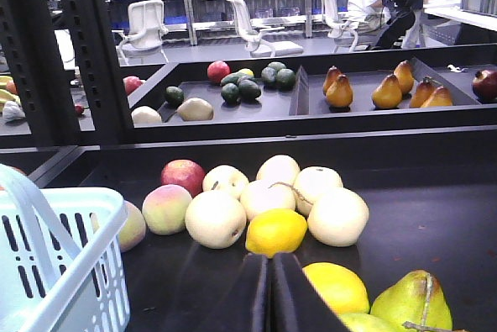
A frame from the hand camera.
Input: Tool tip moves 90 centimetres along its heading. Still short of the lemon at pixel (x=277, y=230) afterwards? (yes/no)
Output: no
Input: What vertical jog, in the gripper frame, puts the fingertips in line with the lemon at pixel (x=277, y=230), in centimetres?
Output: 18.5 centimetres down
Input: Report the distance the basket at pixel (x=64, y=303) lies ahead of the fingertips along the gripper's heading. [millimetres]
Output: 153 millimetres
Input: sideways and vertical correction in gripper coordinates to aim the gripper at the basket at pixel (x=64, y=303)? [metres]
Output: 0.144 metres left; 0.121 metres down
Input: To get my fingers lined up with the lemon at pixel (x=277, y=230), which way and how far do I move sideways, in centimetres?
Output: 1.9 centimetres right
